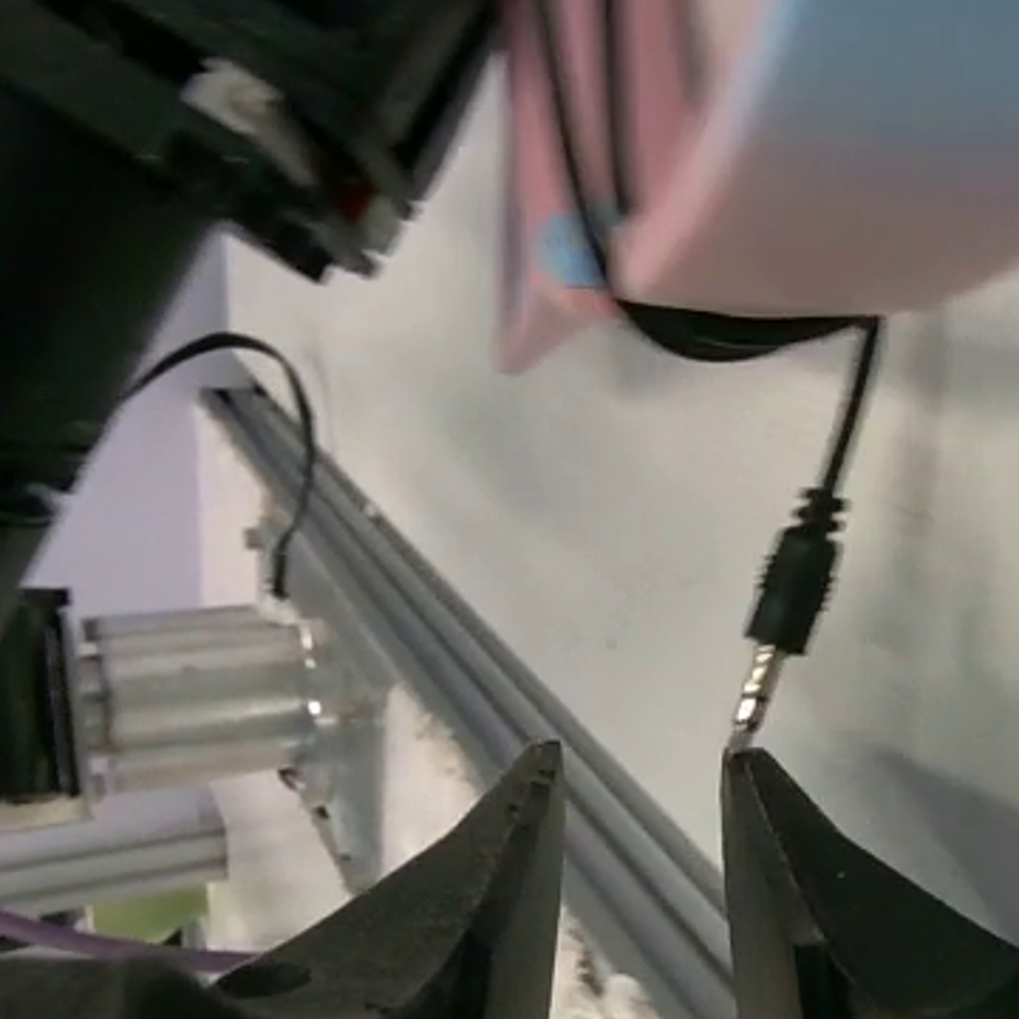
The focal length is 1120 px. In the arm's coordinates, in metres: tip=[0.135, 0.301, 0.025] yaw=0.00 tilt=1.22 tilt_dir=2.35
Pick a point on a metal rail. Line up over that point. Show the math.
Metal rail: pixel (643, 890)
Going straight down, the gripper lands at: (850, 750)
Offset right in the image ≈ -0.063 m
Offset up in the image ≈ -0.042 m
Image right, in the arm's axes = (cos(yaw), sin(yaw)) = (cos(0.00), sin(0.00)) = (1.000, 0.000)
Image up, in the arm's axes = (-sin(yaw), cos(yaw)) = (0.000, 1.000)
Move = offset right · image right + offset up · image up = -0.063 · (1.000, 0.000) + (-0.042) · (0.000, 1.000) = (-0.063, -0.042) m
Target = tip + move = (0.135, 0.301) + (-0.063, -0.042) = (0.072, 0.259) m
Length of the move = √((-0.063)² + (-0.042)²) = 0.076 m
Lined up before the move (within 0.02 m)? 0.076 ≥ 0.02, so no
